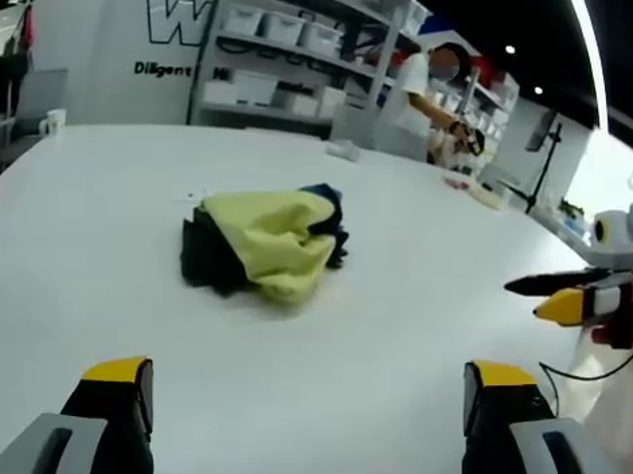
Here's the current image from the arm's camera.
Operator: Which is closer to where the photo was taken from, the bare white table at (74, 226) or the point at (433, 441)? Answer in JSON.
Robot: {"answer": "point at (433, 441)"}
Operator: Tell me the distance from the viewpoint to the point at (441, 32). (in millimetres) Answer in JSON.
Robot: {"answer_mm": 2863}
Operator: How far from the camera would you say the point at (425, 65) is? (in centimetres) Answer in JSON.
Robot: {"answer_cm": 135.7}
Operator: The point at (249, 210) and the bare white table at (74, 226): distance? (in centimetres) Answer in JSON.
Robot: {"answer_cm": 27.5}
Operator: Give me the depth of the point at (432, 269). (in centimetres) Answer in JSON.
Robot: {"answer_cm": 49.0}
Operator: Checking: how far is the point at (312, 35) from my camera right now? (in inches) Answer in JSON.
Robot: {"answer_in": 73.1}
